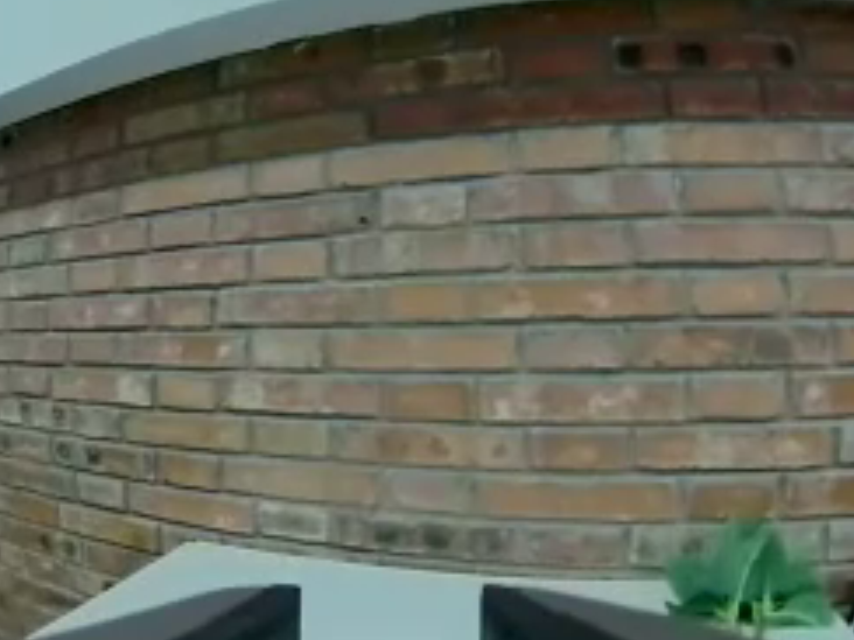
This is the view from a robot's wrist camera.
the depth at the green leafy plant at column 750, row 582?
That's 40.6 cm.
